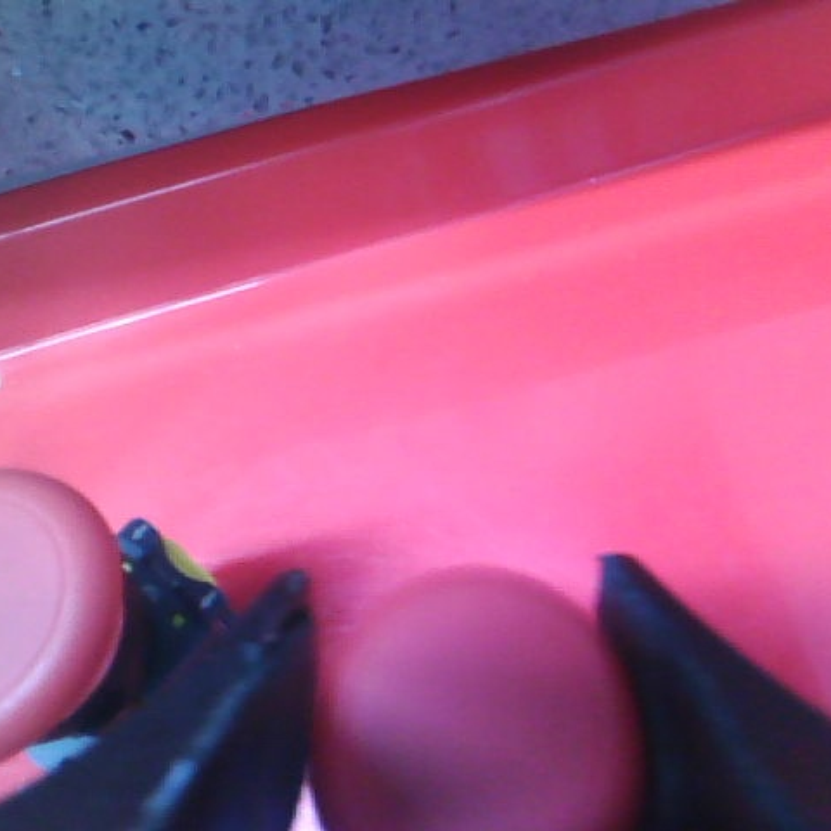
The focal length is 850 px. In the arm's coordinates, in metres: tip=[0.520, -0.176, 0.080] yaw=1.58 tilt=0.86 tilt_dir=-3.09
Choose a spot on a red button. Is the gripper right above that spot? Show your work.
Red button: at (478, 710)
Spot straight below the gripper: (468, 629)
Gap right in the picture ≈ 0.002 m
Gap up in the picture ≈ -0.014 m
Picture right, in the arm's axes = (cos(yaw), sin(yaw)) = (cos(1.58), sin(1.58)) = (-0.009, 1.000)
Picture up, in the arm's axes = (-sin(yaw), cos(yaw)) = (-1.000, -0.009)
Move = gap right × picture right + gap up × picture up = 0.002 × (-0.009, 1.000) + (-0.014) × (-1.000, -0.009) = (0.014, 0.002) m
New position = tip + move = (0.520, -0.176) + (0.014, 0.002) = (0.534, -0.174) m
Length of the move = √(0.014² + 0.002²) = 0.014 m
Lined up (within 0.02 m)? 0.014 < 0.02, so yes
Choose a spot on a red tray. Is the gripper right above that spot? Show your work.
Red tray: at (591, 347)
Spot straight below the gripper: (468, 629)
Gap right in the picture ≈ 0.029 m
Gap up in the picture ≈ 0.082 m
Picture right, in the arm's axes = (cos(yaw), sin(yaw)) = (cos(1.58), sin(1.58)) = (-0.009, 1.000)
Picture up, in the arm's axes = (-sin(yaw), cos(yaw)) = (-1.000, -0.009)
Move = gap right × picture right + gap up × picture up = 0.029 × (-0.009, 1.000) + 0.082 × (-1.000, -0.009) = (-0.082, 0.028) m
New position = tip + move = (0.520, -0.176) + (-0.082, 0.028) = (0.438, -0.148) m
Length of the move = √((-0.082)² + 0.028²) = 0.087 m
Lined up (within 0.02 m)? 0.087 ≥ 0.02, so no
